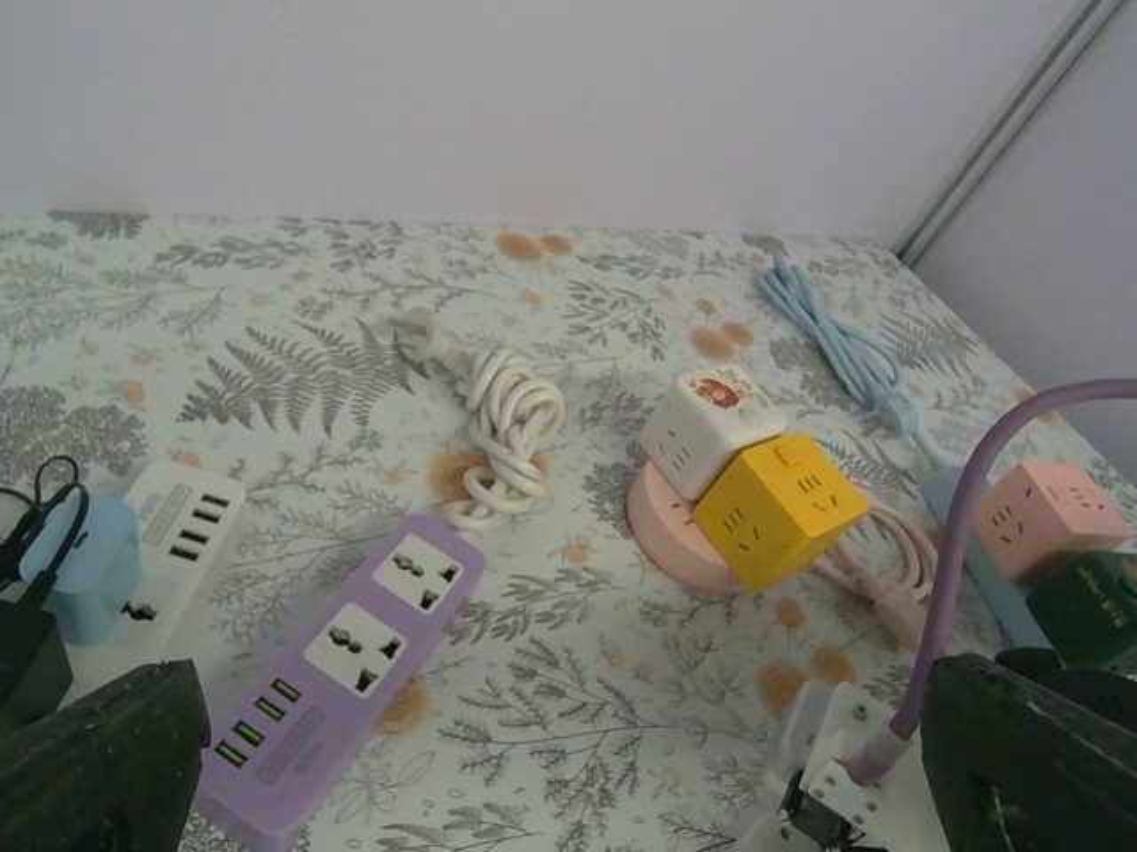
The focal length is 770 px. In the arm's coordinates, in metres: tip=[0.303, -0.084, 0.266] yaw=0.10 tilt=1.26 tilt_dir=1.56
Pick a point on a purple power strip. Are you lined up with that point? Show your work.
Purple power strip: at (297, 728)
Where the gripper would land, going straight down: below the picture
Error right in the picture ≈ -0.031 m
Error up in the picture ≈ 0.089 m
Picture right, in the arm's axes = (cos(yaw), sin(yaw)) = (cos(0.10), sin(0.10)) = (0.995, 0.100)
Picture up, in the arm's axes = (-sin(yaw), cos(yaw)) = (-0.100, 0.995)
Move = error right × picture right + error up × picture up = -0.031 × (0.995, 0.100) + 0.089 × (-0.100, 0.995) = (-0.040, 0.085) m
Goal = tip + move = (0.303, -0.084) + (-0.040, 0.085) = (0.263, 0.001) m
Length of the move = √((-0.040)² + 0.085²) = 0.094 m
Lined up (within 0.02 m)? 0.094 ≥ 0.02, so no
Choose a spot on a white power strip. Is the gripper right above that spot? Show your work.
White power strip: at (187, 501)
Where the gripper would land, going straight down: below the picture
Error right in the picture ≈ -0.104 m
Error up in the picture ≈ 0.185 m
Picture right, in the arm's axes = (cos(yaw), sin(yaw)) = (cos(0.10), sin(0.10)) = (0.995, 0.100)
Picture up, in the arm's axes = (-sin(yaw), cos(yaw)) = (-0.100, 0.995)
Move = error right × picture right + error up × picture up = -0.104 × (0.995, 0.100) + 0.185 × (-0.100, 0.995) = (-0.122, 0.174) m
Goal = tip + move = (0.303, -0.084) + (-0.122, 0.174) = (0.181, 0.090) m
Length of the move = √((-0.122)² + 0.174²) = 0.213 m
Lined up (within 0.02 m)? 0.213 ≥ 0.02, so no
